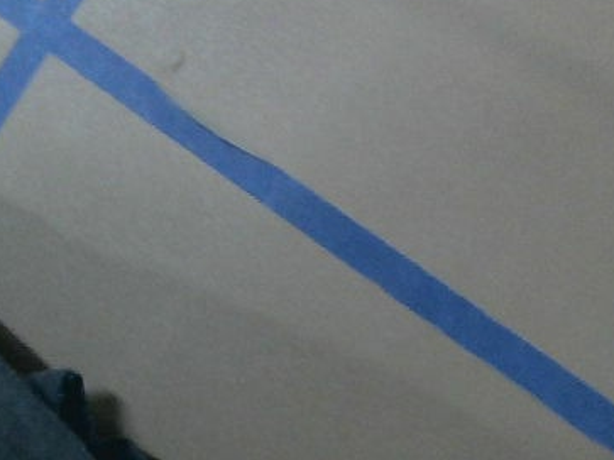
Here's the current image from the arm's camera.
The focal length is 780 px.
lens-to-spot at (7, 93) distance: 21 cm
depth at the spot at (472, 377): 19 cm
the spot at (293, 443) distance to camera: 19 cm
